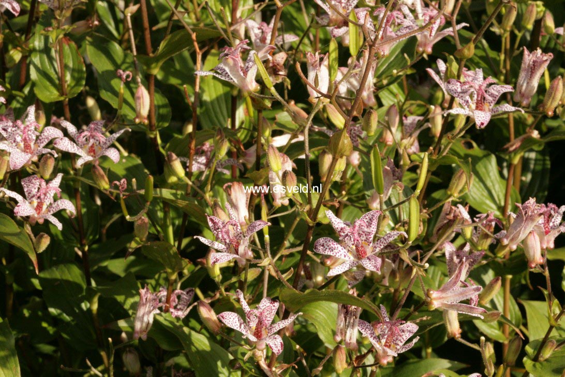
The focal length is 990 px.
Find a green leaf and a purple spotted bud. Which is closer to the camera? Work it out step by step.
Green leaf: pixel (323, 296), depth ≈ 39.2 cm
Purple spotted bud: pixel (141, 104), depth ≈ 50.5 cm
Compare the depths: 39.2 < 50.5
Closer: green leaf
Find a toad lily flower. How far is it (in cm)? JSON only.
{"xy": [356, 243], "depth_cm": 42.6}
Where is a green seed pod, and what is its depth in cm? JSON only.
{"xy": [376, 170], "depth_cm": 39.7}
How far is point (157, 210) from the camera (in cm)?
52.5
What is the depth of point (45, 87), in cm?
52.9
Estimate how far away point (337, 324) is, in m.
0.436
